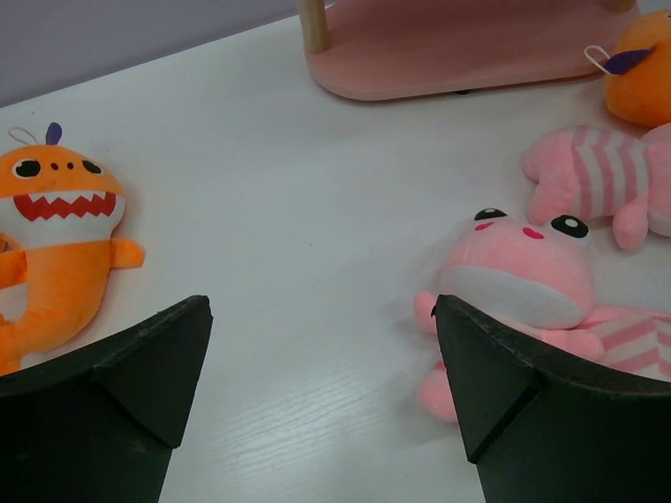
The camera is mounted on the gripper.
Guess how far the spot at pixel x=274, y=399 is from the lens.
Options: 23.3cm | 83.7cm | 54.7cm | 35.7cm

35.7cm

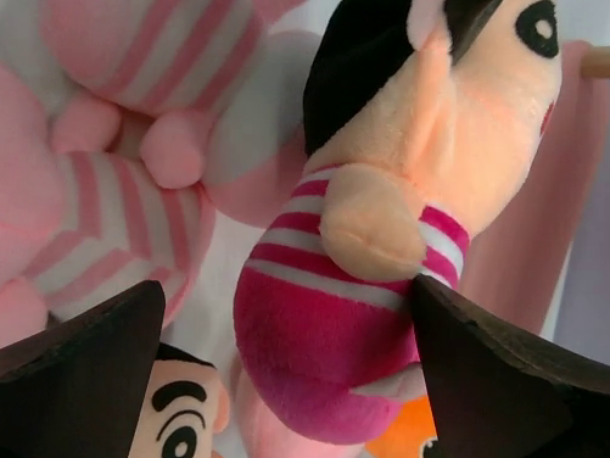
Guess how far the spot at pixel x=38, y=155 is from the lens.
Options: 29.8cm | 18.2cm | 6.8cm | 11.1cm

18.2cm

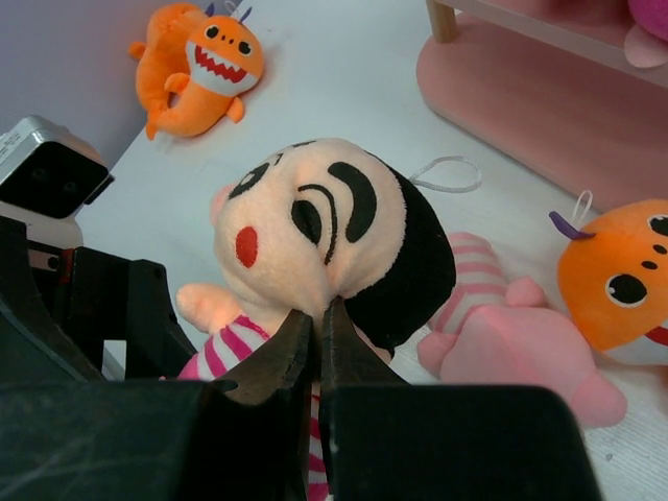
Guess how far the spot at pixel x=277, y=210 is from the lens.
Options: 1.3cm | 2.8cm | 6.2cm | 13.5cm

13.5cm

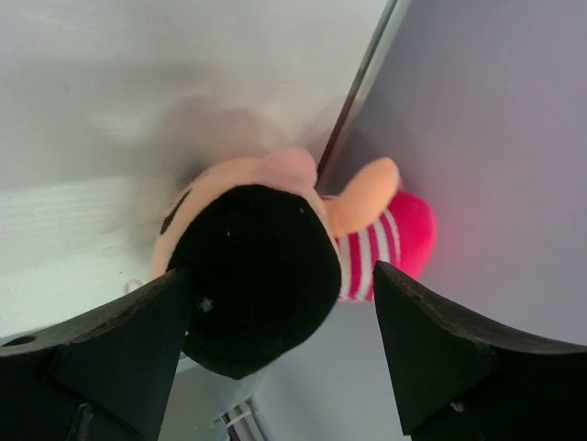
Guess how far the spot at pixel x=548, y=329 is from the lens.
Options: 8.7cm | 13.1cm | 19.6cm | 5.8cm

19.6cm

